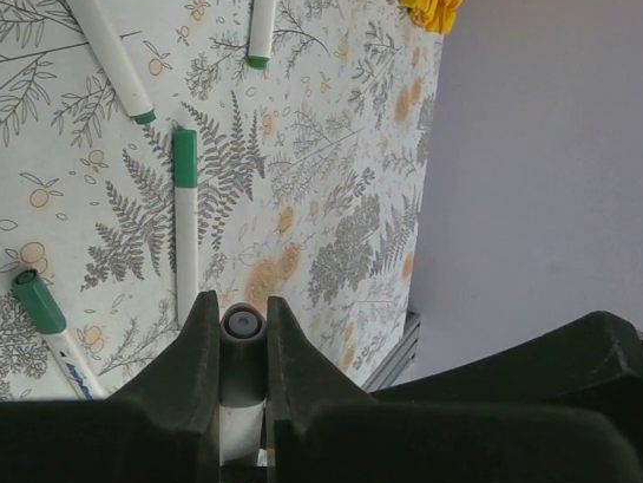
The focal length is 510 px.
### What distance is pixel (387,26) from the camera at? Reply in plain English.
Pixel (387,26) sits about 47.6cm away.

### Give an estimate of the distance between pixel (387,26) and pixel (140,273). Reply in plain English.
Around 33.9cm.

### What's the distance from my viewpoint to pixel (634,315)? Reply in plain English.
I'd say 68.0cm.

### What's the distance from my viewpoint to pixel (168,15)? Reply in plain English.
Roughly 24.3cm.

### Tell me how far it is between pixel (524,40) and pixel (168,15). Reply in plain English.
Around 51.5cm, point to point.

